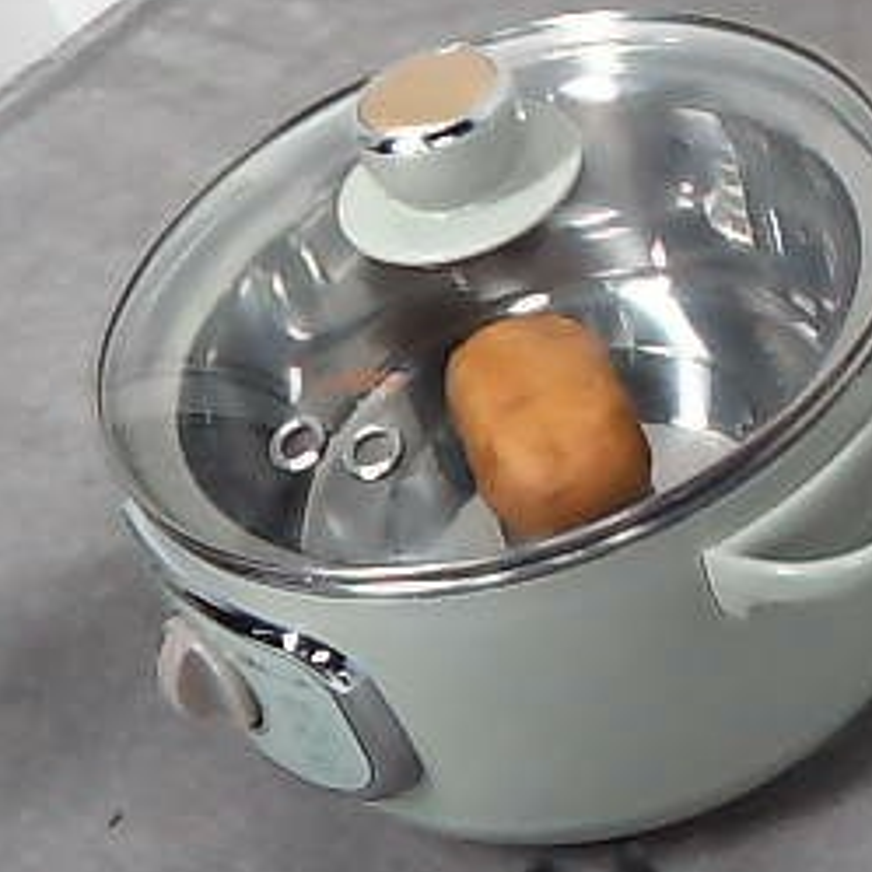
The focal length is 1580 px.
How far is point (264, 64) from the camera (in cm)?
85.4
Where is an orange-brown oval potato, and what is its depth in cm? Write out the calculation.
Position in the image: (534, 393)
Edge pixels: (467, 451), (623, 389)
Apparent size = sqrt((623 - 467)^2 + (451 - 389)^2) = 168 px
Actual size: about 5.0 cm
Depth = focal length * actual size / apparent size = 1580 * 5.0 / 168 = 47.0 cm
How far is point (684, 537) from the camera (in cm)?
37.8
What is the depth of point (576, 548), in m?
0.373
